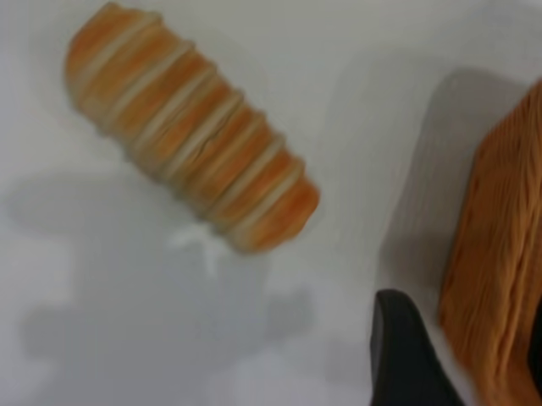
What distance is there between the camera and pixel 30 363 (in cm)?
23.0

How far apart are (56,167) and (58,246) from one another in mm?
37

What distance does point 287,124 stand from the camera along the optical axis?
27.7cm

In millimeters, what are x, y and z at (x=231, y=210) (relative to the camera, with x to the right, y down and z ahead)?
(-18, 1, 212)

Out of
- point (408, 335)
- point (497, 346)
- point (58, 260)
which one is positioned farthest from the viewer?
point (58, 260)

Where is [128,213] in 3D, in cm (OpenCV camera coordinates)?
(-7.1, 0.2, 25.1)

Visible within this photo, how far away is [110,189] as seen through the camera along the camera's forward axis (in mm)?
250

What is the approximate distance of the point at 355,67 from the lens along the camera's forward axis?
0.29 metres

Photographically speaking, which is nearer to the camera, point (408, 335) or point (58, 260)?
point (408, 335)

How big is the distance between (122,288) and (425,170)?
0.17 m

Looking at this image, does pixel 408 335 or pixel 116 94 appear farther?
pixel 116 94

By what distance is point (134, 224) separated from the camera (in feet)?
0.82

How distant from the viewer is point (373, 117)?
0.29 metres

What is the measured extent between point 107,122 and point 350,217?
0.13 meters

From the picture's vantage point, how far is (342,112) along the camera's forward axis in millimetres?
289

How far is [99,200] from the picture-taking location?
0.814ft

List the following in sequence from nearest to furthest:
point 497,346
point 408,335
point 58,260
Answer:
point 408,335 < point 497,346 < point 58,260

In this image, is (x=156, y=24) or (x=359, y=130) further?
(x=359, y=130)

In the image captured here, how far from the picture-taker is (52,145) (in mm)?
246

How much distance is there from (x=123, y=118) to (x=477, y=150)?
0.643 feet

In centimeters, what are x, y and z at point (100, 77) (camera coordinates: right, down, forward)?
(-7.1, -5.3, 20.9)

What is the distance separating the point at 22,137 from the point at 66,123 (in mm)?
20

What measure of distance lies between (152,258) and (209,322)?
4.2 centimetres
